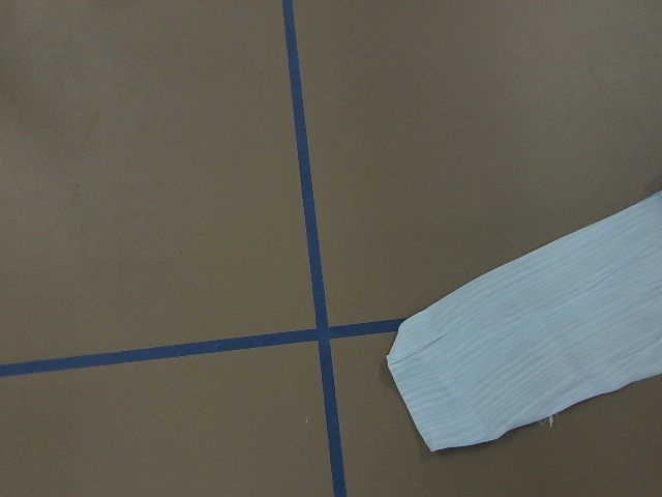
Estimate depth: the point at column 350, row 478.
I'd say 378 millimetres.

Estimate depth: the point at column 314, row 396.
I'd say 392 millimetres.

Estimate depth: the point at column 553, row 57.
I'd say 451 millimetres.

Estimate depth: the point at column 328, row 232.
I'd say 422 millimetres.

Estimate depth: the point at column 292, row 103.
I'd say 450 millimetres.

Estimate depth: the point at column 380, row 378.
I'd say 394 millimetres.

